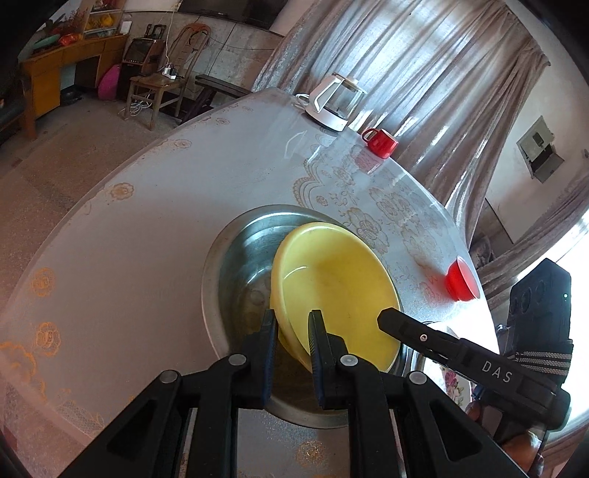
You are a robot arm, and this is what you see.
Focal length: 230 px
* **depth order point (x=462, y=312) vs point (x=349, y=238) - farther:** Point (x=462, y=312)
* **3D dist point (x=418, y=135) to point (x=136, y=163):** 199.8 centimeters
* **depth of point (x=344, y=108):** 54.3 centimeters
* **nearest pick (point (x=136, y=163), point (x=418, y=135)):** Point (x=136, y=163)
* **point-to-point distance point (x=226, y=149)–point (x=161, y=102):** 199.8 centimeters
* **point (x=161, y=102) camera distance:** 142.5 centimeters
